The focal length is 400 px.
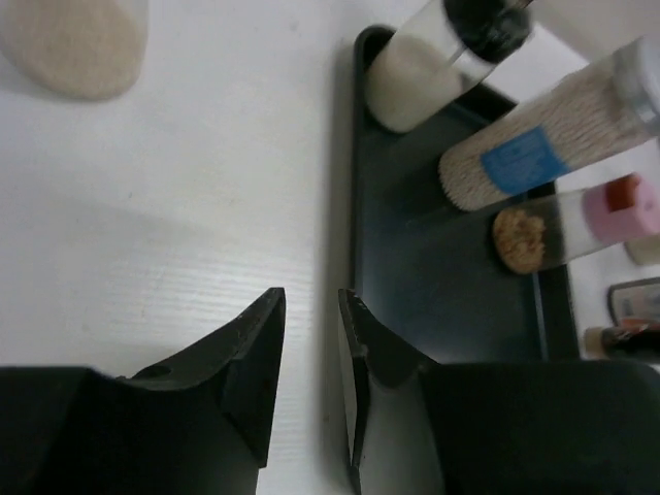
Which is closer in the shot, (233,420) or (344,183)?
(233,420)

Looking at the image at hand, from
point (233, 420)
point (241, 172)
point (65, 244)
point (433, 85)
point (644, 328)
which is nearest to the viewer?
point (233, 420)

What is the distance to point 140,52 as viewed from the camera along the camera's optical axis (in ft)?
0.729

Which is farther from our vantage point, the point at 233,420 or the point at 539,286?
the point at 539,286

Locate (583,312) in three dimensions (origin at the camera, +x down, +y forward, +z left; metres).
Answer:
(0.061, 0.405, -0.265)

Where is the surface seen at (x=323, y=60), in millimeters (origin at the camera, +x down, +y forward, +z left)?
(-146, 302, -1)

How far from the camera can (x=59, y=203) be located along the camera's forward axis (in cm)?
18.9

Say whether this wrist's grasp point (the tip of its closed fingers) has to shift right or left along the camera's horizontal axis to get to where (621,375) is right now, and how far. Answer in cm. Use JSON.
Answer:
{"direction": "right", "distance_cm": 2.9}

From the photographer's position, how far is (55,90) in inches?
7.73

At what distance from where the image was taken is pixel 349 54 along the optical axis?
12.57 inches

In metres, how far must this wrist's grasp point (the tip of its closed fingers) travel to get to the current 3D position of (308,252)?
0.106

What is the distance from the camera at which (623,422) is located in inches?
1.18

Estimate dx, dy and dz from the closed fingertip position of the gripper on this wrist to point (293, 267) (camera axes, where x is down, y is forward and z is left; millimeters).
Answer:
(-8, 97, 13)

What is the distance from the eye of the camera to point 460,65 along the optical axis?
9.96 inches

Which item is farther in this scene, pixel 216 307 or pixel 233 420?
pixel 216 307

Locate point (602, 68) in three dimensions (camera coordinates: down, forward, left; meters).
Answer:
(-0.109, 0.234, -0.165)

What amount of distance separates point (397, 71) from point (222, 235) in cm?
16.7

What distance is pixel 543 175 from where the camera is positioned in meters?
0.280

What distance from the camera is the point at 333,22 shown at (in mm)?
319

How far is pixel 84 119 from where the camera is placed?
204mm

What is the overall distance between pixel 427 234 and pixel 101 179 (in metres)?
0.224

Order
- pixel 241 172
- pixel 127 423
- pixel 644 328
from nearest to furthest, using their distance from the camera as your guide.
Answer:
pixel 127 423 < pixel 241 172 < pixel 644 328

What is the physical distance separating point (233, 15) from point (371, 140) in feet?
0.422

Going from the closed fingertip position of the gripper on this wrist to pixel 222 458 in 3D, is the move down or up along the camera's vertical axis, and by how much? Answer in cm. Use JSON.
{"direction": "down", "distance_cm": 1.9}

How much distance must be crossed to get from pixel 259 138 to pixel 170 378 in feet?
0.691

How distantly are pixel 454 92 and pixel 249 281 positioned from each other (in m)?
0.191

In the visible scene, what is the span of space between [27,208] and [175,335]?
8.9 cm
